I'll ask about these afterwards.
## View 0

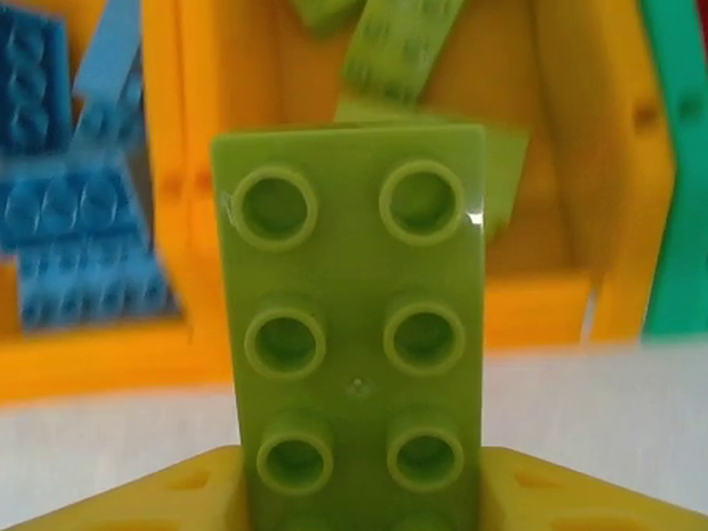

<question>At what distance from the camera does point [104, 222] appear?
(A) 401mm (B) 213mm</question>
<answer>(B)</answer>
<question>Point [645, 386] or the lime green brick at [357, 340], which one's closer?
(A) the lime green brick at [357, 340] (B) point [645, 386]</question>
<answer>(A)</answer>
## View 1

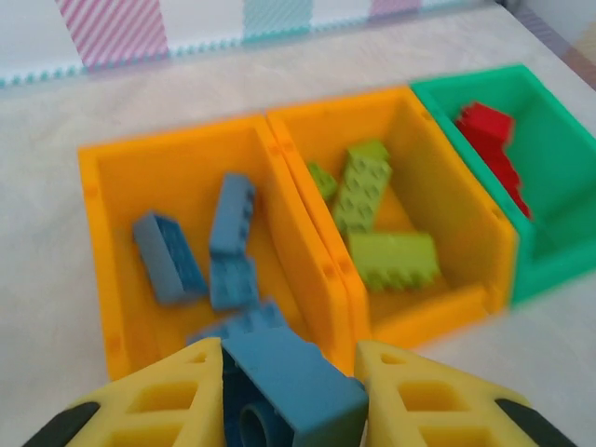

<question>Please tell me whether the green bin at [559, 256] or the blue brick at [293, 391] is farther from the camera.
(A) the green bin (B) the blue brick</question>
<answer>(A)</answer>
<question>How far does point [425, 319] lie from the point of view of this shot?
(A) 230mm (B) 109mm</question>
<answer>(A)</answer>
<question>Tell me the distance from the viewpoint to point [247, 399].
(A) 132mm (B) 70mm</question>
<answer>(B)</answer>
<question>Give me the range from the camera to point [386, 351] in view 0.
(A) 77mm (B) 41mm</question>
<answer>(A)</answer>
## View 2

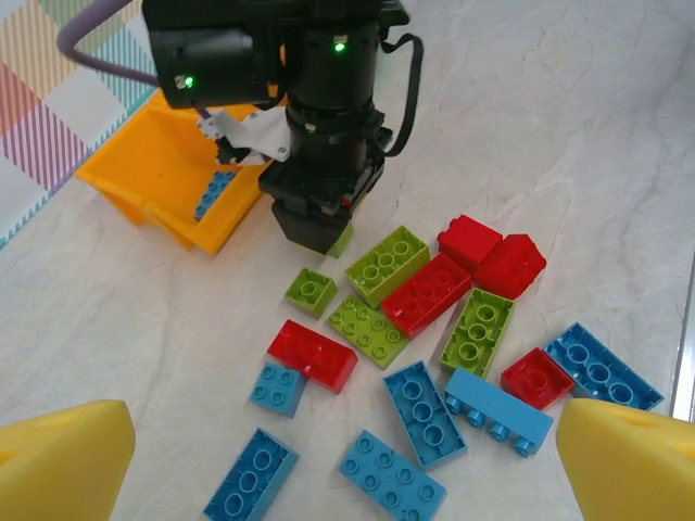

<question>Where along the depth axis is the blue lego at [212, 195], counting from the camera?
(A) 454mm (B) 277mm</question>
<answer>(A)</answer>
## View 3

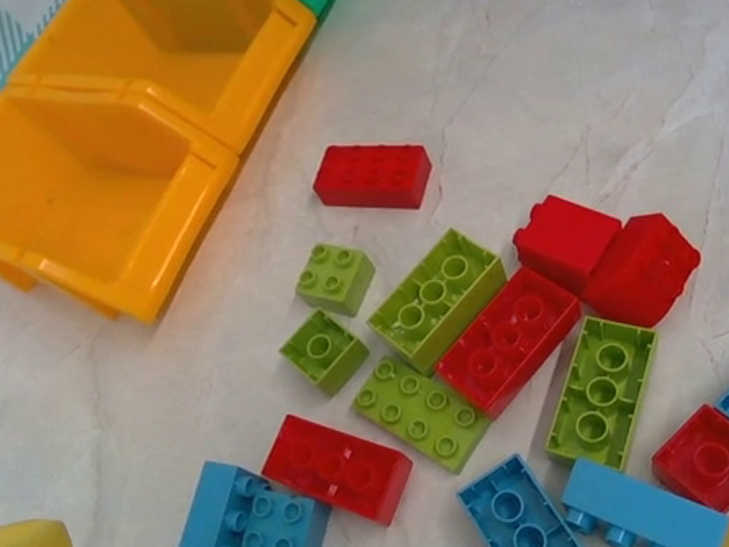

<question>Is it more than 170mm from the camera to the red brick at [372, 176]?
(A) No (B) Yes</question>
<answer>(B)</answer>
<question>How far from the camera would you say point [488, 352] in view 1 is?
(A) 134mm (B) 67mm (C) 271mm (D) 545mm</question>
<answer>(C)</answer>
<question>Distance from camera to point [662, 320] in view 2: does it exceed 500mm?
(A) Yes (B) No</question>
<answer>(B)</answer>
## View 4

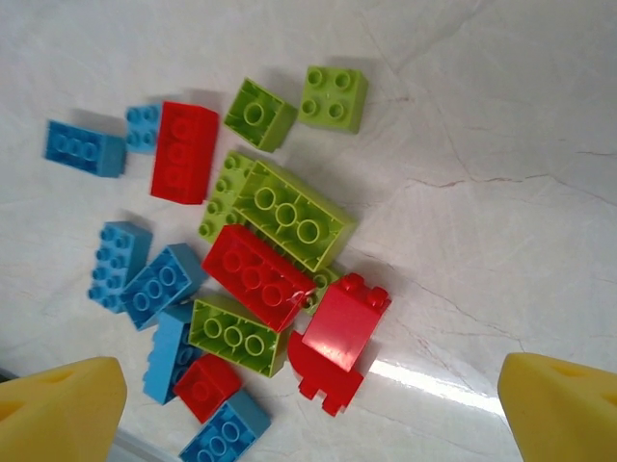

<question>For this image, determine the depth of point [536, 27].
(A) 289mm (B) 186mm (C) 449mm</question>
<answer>(B)</answer>
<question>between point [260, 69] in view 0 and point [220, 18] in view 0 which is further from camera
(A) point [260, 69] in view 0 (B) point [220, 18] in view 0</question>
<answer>(A)</answer>
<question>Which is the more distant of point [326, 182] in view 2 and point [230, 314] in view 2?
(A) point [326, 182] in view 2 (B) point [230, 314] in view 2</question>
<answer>(B)</answer>
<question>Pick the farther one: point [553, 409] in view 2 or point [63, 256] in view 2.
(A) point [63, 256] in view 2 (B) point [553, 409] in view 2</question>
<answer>(A)</answer>
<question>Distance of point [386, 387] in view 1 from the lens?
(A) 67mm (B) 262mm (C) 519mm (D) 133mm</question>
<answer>(A)</answer>
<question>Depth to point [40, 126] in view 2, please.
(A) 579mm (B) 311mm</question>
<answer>(A)</answer>
